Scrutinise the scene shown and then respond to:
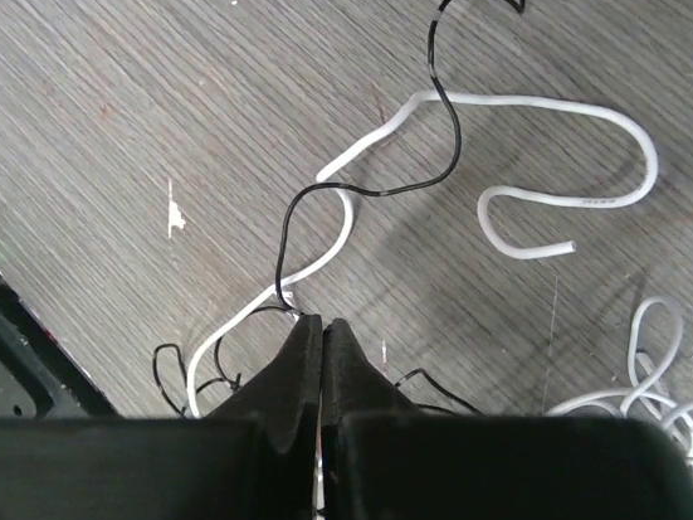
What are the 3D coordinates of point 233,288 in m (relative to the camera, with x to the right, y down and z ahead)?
(-0.045, 0.011, 0.213)

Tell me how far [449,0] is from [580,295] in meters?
0.10

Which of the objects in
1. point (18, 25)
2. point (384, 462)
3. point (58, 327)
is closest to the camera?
point (384, 462)

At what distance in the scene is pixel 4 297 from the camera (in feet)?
0.90

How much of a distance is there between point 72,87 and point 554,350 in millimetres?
212

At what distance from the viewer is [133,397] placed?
0.810 feet

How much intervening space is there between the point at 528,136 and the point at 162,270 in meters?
0.15

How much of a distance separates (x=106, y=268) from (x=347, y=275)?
4.53 inches

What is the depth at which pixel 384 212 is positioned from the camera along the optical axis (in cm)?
18.3

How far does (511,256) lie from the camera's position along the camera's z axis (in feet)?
0.51

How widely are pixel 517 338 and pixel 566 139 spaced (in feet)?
0.21

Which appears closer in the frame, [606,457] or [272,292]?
[606,457]

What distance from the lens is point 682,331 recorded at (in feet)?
0.49

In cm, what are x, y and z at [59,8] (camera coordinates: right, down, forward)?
(-11.7, -10.2, 21.7)

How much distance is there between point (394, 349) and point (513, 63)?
0.327 ft

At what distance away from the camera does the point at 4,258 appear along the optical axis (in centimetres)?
26.1

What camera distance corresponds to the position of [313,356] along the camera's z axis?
109mm

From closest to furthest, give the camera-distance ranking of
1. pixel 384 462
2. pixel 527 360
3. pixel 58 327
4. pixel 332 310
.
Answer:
pixel 384 462, pixel 527 360, pixel 332 310, pixel 58 327

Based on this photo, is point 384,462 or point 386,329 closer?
point 384,462

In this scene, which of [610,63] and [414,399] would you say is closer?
[610,63]

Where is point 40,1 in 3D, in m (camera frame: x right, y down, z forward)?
(-0.126, -0.107, 0.220)

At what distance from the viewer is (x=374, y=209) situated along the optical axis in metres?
0.18

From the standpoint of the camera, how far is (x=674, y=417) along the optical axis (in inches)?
6.14
